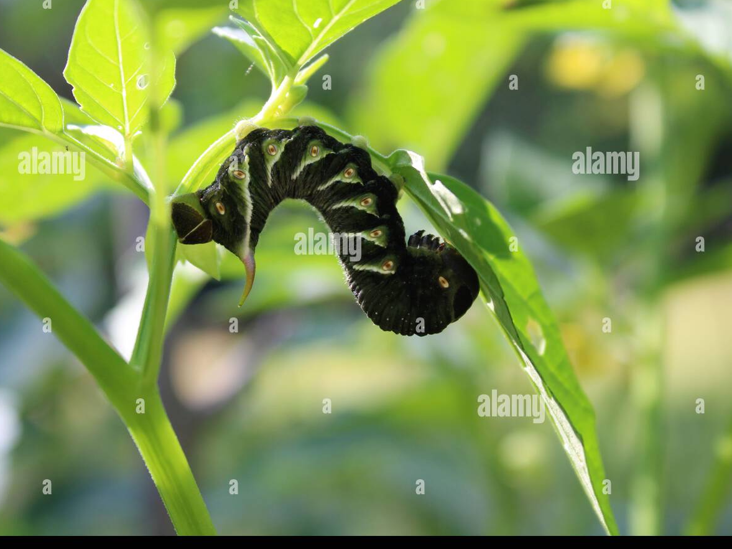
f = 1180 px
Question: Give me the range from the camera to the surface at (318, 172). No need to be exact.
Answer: 244 millimetres

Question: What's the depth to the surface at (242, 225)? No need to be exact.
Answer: 232 millimetres

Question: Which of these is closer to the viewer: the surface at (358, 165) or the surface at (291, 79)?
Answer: the surface at (291, 79)

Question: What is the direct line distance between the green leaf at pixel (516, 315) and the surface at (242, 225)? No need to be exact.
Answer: 60 millimetres

